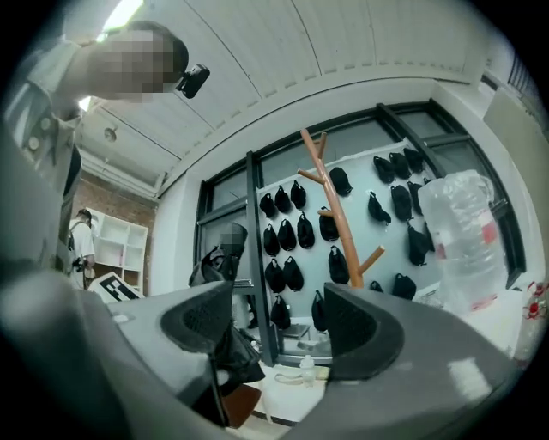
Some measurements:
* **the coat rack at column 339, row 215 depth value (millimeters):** 341
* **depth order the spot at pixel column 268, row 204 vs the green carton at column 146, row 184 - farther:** Not in the image
